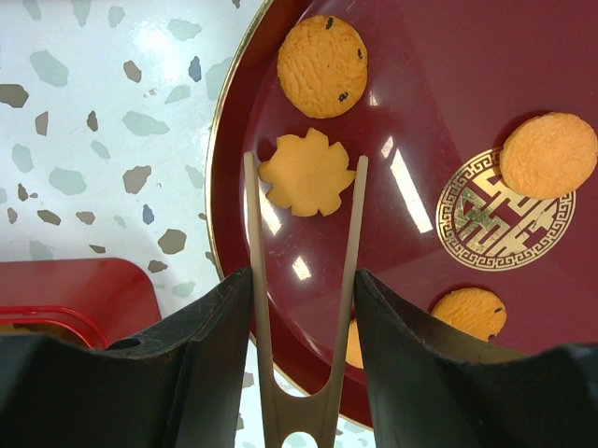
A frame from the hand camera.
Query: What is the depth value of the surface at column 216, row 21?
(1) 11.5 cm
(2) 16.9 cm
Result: (2) 16.9 cm
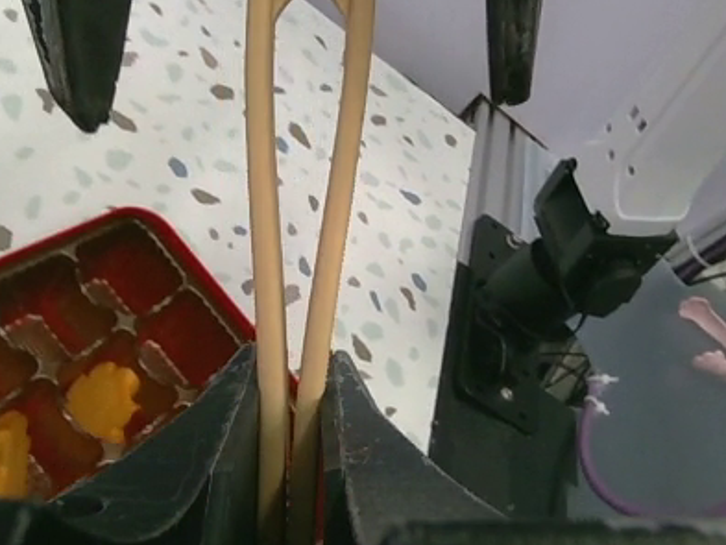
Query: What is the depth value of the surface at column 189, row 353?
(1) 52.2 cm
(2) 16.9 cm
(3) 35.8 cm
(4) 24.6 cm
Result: (3) 35.8 cm
